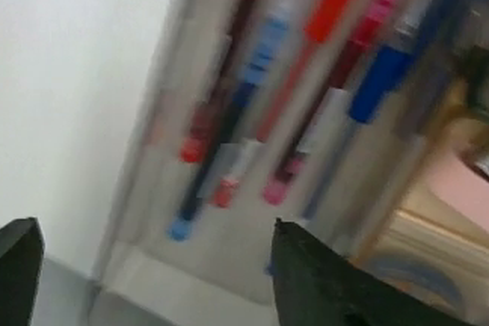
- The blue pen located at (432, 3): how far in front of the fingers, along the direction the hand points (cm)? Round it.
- Roughly 9 centimetres ahead of the tips.
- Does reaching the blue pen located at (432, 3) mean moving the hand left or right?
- Hmm, right.
